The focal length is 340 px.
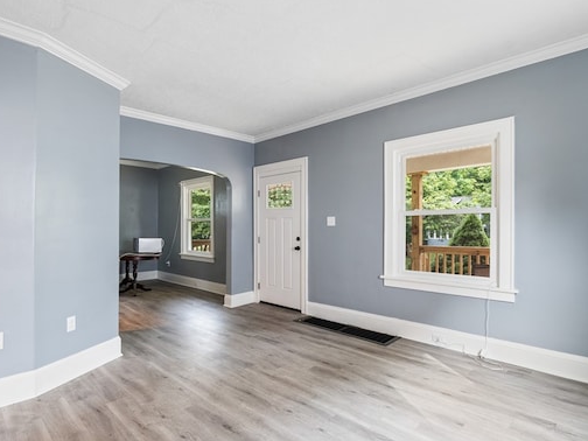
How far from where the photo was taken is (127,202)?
7173mm

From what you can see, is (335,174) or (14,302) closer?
(14,302)

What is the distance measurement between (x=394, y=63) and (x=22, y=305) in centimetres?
347

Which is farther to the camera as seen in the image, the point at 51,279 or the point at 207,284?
the point at 207,284

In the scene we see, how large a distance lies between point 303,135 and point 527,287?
3002 millimetres

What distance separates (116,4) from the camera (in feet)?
6.70

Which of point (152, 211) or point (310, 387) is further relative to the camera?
point (152, 211)

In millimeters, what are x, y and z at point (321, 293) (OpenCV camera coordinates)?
(341, 952, 4462)

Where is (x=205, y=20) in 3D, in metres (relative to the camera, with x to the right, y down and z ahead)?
(-0.60, -1.34, 2.25)

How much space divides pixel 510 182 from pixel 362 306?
6.39 ft

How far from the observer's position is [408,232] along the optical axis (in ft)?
12.5

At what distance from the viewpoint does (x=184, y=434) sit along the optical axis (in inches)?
75.5

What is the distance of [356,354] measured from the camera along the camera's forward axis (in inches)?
128

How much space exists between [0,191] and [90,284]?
99cm

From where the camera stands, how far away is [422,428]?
209 centimetres

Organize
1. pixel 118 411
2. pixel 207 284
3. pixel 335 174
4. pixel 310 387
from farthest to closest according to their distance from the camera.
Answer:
pixel 207 284 > pixel 335 174 > pixel 310 387 > pixel 118 411

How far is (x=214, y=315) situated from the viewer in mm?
4518

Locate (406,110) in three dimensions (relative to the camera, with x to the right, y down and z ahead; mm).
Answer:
(1168, -1158, 3710)

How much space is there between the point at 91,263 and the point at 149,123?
200cm

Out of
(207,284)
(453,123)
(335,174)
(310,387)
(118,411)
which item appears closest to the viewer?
(118,411)

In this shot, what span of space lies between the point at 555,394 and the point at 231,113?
397 cm

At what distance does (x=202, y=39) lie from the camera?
2.48m

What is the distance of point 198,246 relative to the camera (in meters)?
6.81
